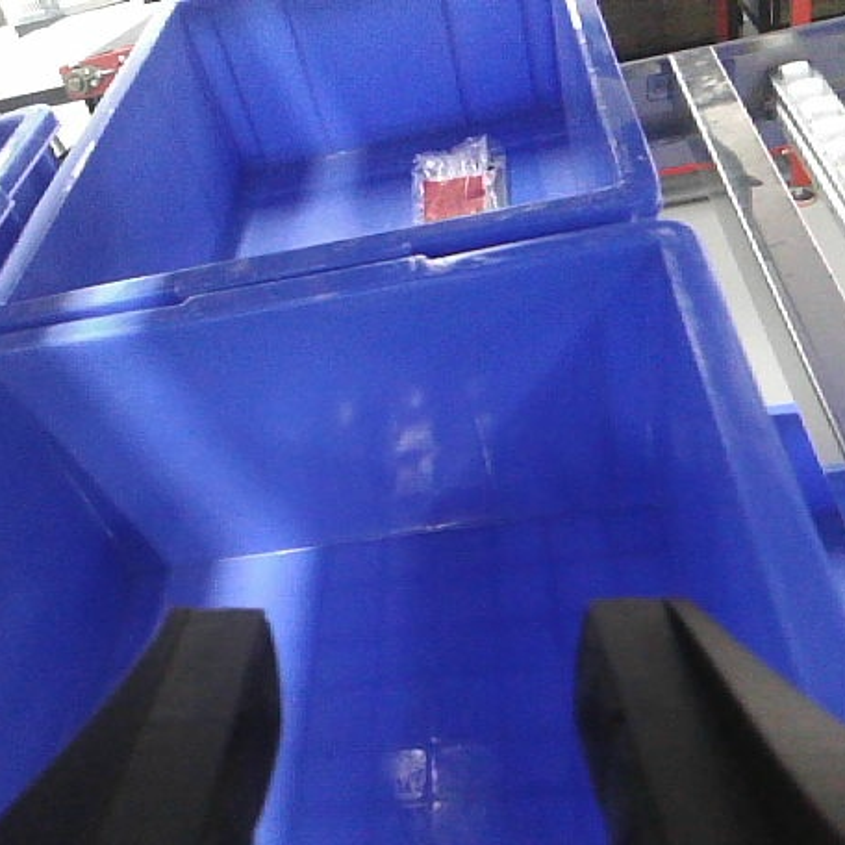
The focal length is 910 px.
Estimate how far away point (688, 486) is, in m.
0.381
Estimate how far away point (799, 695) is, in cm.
9.2
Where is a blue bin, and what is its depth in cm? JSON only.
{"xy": [260, 128], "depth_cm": 87.6}
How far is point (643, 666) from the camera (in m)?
0.101
